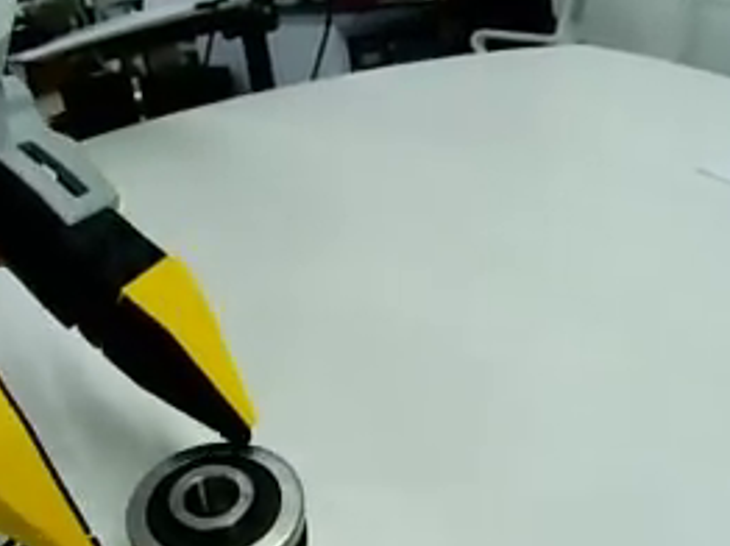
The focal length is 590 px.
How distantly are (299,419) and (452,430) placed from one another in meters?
0.047

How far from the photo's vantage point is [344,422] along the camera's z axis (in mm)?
174

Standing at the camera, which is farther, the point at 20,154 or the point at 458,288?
the point at 458,288

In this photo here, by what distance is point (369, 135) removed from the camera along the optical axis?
45.2 cm

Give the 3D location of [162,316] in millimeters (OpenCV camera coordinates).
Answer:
(-48, 10, 133)

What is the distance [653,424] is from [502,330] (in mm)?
68

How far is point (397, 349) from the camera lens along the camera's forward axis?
0.675ft

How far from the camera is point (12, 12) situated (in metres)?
0.129

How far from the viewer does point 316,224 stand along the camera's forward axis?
303 millimetres

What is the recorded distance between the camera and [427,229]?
0.960ft

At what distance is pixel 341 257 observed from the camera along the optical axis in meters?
0.270

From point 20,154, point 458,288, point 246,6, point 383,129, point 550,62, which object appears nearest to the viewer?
point 20,154

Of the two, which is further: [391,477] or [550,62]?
[550,62]

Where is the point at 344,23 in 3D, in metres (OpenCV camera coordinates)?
(-0.036, -0.798, 1.775)

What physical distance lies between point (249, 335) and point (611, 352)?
13.5 cm

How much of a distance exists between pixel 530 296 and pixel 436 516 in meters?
0.117

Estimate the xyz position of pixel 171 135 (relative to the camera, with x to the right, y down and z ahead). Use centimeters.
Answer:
(-17.2, -12.8, 50.5)

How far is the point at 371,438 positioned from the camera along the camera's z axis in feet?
0.549

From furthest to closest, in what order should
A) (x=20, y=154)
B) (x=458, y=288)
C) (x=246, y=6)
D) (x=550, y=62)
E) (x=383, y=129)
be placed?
(x=550, y=62) → (x=246, y=6) → (x=383, y=129) → (x=458, y=288) → (x=20, y=154)

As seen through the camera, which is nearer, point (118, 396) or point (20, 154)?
point (20, 154)

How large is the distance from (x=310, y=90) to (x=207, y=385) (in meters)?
0.549

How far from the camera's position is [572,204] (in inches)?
12.58

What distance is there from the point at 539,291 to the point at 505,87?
0.444m
